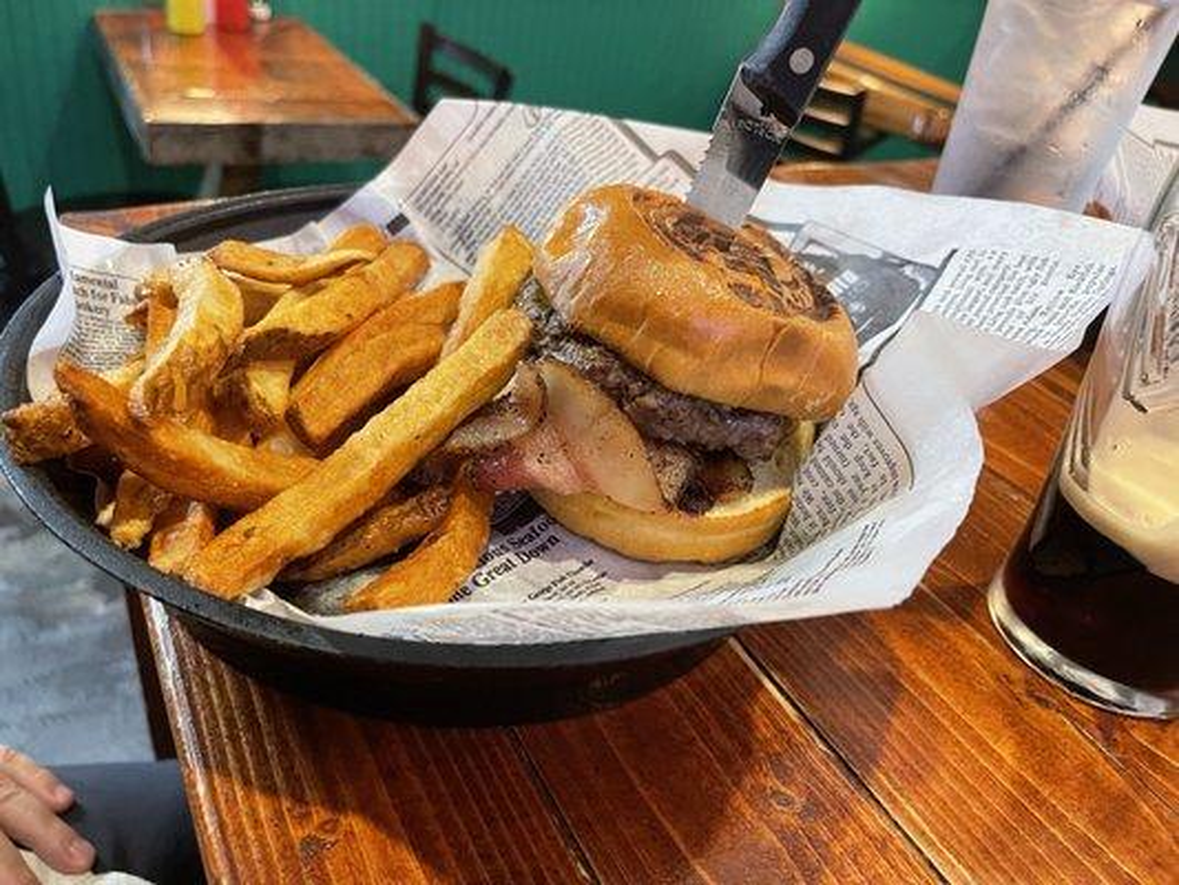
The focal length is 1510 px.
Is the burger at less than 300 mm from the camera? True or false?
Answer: False
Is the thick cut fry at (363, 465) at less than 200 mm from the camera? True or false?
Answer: False
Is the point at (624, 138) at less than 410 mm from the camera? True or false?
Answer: False
